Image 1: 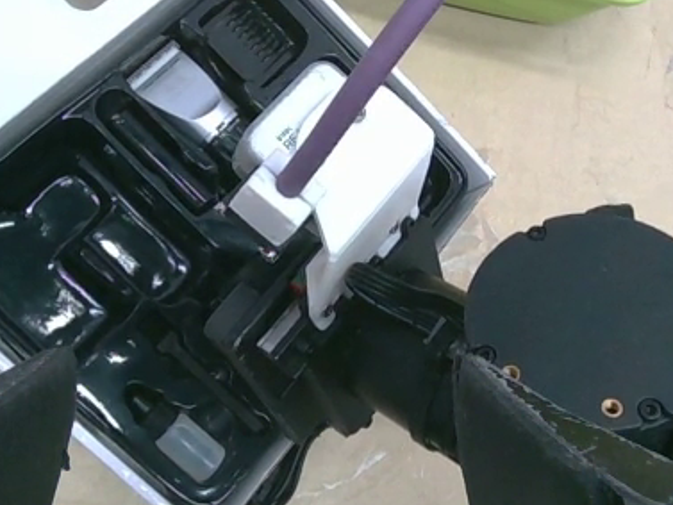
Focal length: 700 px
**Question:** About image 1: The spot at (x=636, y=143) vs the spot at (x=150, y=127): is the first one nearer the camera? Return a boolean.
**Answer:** False

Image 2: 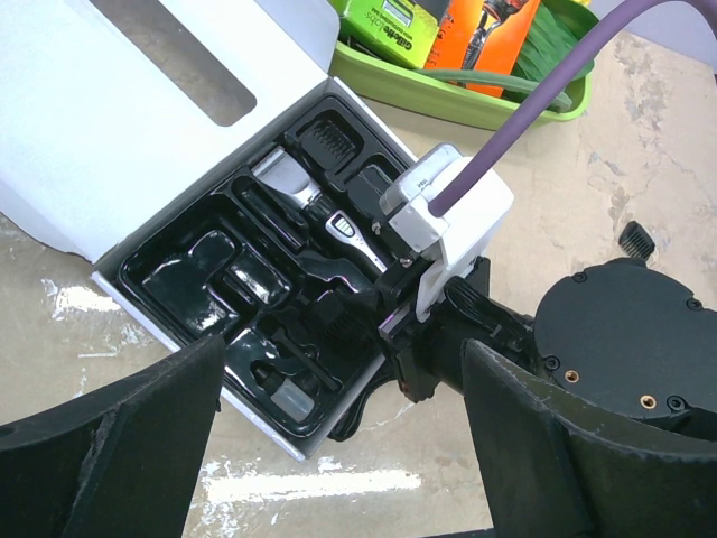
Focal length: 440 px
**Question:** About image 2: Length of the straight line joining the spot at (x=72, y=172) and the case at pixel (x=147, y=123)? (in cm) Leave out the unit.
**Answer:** 6.5

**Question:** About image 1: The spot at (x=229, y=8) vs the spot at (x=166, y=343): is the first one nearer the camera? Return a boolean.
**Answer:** False

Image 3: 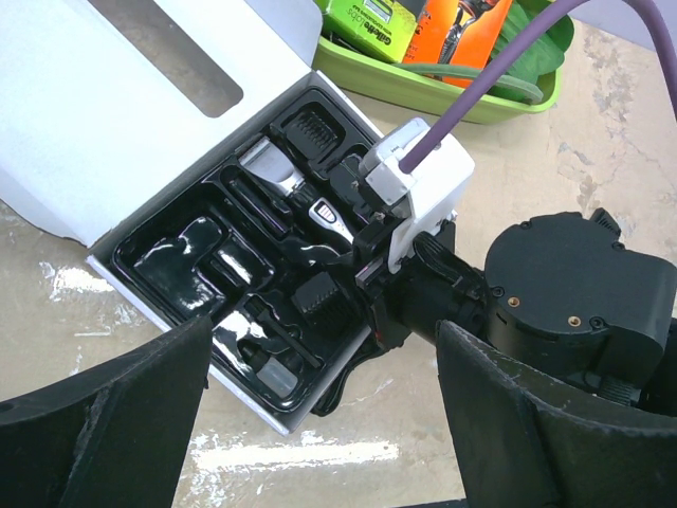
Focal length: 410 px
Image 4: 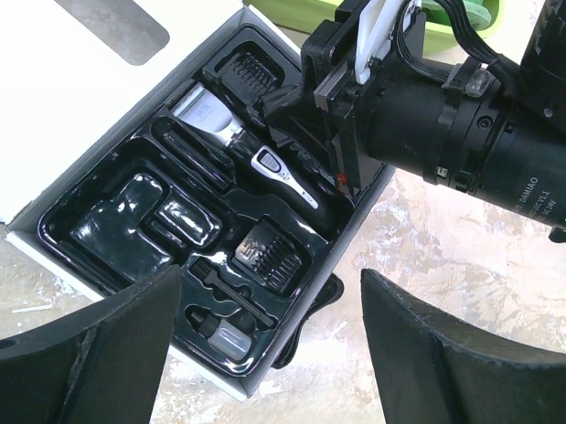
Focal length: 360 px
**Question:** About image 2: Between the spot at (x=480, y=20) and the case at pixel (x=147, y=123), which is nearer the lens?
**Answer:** case at pixel (x=147, y=123)

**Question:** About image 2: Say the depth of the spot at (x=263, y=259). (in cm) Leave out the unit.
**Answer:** 38.8

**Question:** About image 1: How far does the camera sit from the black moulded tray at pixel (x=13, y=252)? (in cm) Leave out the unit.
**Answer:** 35.8

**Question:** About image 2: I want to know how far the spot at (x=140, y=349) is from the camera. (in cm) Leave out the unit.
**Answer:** 35.6

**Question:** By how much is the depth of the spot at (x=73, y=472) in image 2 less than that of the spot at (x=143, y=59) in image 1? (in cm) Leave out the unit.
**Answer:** 31.0

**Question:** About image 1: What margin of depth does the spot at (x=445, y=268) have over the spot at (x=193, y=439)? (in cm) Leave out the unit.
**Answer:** 14.2

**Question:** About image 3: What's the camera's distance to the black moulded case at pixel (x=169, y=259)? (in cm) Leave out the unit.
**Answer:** 36.5

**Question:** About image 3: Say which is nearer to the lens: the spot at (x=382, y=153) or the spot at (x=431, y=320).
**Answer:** spot at (x=382, y=153)

